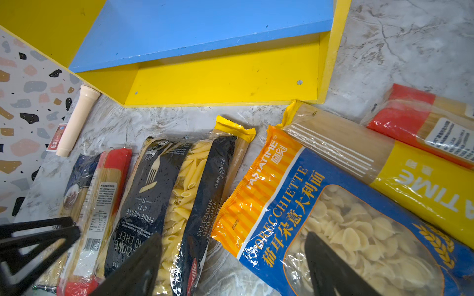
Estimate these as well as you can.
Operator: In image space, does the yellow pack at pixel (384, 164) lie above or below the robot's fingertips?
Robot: Above
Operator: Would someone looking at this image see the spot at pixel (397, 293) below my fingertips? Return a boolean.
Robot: True
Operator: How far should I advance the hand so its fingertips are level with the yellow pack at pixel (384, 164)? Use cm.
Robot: 10.4 centimeters
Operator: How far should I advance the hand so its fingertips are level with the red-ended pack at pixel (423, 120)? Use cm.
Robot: 12.9 centimeters
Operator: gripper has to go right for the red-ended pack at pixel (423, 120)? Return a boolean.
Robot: True
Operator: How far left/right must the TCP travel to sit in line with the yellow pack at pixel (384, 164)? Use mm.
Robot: Right 182 millimeters
